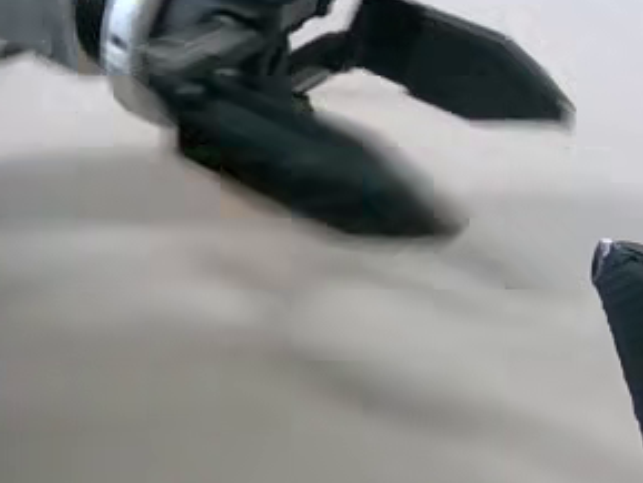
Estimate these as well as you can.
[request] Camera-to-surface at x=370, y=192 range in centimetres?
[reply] 21 centimeters
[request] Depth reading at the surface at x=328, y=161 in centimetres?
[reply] 21 centimeters
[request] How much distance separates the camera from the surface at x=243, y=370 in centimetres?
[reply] 29 centimeters
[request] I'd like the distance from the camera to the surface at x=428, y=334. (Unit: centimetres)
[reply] 30 centimeters
